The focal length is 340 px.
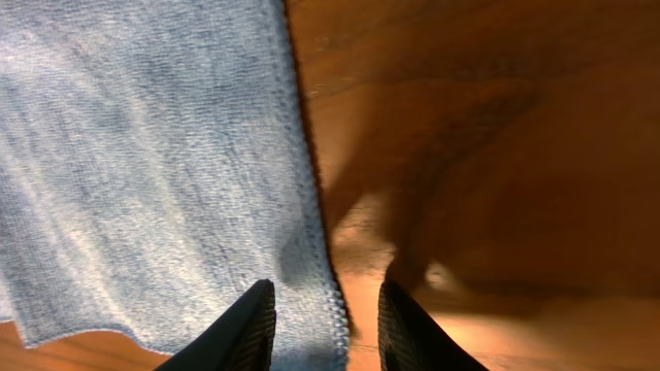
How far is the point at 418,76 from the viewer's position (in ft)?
0.23

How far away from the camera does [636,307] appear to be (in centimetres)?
7.2

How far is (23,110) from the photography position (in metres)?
0.12

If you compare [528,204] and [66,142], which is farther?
[66,142]

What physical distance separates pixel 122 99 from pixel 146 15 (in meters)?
0.03

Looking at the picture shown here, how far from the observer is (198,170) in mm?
98

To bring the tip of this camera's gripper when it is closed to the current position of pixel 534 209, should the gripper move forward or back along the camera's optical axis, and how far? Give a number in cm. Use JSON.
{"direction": "back", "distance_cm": 2.3}

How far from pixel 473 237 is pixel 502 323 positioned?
25 mm

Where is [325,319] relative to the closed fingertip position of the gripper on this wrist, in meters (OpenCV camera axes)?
(0.000, 0.007, 0.008)

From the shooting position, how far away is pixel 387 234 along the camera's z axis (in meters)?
0.09

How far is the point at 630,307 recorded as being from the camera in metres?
0.07

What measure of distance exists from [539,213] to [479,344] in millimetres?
41

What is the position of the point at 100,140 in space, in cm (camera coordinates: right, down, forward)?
(-7.5, -1.4, 11.0)

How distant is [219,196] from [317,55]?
0.05 metres

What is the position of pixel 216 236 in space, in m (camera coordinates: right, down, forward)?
(-0.035, 0.016, 0.105)

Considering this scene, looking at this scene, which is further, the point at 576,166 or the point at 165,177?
the point at 165,177

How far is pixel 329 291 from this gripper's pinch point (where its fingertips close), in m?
0.005

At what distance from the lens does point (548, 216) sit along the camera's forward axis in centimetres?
7.2

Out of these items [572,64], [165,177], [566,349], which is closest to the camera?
[572,64]

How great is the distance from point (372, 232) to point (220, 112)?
51 mm

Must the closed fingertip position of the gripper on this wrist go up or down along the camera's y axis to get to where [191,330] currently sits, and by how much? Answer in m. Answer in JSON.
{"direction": "down", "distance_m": 0.021}

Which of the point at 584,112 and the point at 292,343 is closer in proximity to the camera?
the point at 584,112

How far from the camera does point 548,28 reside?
0.197ft

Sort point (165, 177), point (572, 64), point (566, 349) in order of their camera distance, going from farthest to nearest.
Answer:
point (165, 177) → point (566, 349) → point (572, 64)

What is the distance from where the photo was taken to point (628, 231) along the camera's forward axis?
0.07 m

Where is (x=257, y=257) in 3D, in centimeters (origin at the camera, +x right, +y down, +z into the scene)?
(-2.1, 2.2, 10.2)

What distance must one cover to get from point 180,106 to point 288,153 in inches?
1.34
